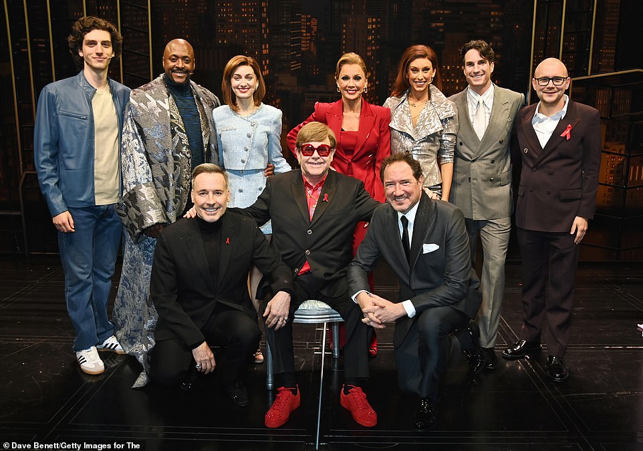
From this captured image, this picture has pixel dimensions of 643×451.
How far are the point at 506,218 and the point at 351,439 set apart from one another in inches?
60.6

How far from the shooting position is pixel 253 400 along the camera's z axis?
3.22 metres

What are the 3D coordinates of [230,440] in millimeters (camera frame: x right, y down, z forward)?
(-406, 959, 2846)

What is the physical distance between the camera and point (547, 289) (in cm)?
508

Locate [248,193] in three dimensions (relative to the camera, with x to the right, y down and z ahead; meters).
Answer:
(-0.41, -0.18, 3.59)

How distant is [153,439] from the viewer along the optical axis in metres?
2.85

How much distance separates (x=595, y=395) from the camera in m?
3.27

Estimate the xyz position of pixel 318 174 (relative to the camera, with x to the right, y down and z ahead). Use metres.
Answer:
(-0.02, -0.26, 3.26)

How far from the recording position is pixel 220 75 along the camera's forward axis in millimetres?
5941

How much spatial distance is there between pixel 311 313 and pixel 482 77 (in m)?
1.59

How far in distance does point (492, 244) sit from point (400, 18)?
3.06 meters

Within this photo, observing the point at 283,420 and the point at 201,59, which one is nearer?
the point at 283,420

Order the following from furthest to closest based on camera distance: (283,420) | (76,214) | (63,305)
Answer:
(63,305)
(76,214)
(283,420)

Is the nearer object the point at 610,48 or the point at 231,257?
the point at 231,257

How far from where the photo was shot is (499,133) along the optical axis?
11.6 feet

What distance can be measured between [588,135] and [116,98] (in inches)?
102

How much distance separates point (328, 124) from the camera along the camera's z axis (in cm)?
365

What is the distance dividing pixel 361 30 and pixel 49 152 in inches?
135

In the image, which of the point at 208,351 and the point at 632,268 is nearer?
the point at 208,351

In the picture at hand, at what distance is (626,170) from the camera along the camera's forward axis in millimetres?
5734

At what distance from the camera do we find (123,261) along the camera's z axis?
363cm

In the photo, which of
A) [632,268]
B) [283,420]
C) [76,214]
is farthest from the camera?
[632,268]

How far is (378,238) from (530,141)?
1039mm
